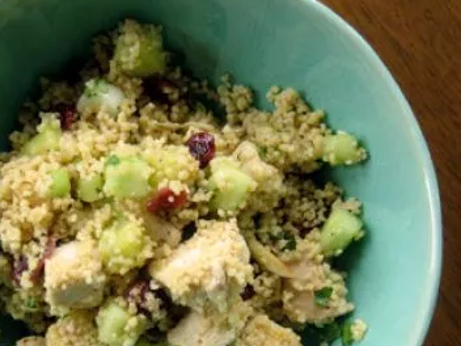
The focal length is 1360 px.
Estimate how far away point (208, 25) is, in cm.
41.0
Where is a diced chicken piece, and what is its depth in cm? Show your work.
Location: (207, 268)
Endpoints: (168, 290), (245, 244)
Size in pixels = √((245 − 168)² + (290 − 244)²) = 90 px
Actual size ≈ 2.5 cm
Depth = focal length × actual size ÷ size in pixels = 1360 × 2.5 ÷ 90 = 37.8 cm
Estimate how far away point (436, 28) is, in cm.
44.1
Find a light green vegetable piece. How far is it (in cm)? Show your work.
Location: (139, 50)
Endpoints: (123, 22), (155, 74)
Size in pixels = √((155 − 123)² + (74 − 22)²) = 61 px
Actual size ≈ 1.8 cm
Depth = focal length × actual size ÷ size in pixels = 1360 × 1.8 ÷ 61 = 40.1 cm
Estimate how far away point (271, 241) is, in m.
0.402
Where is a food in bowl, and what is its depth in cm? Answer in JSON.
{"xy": [156, 236], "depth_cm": 38.6}
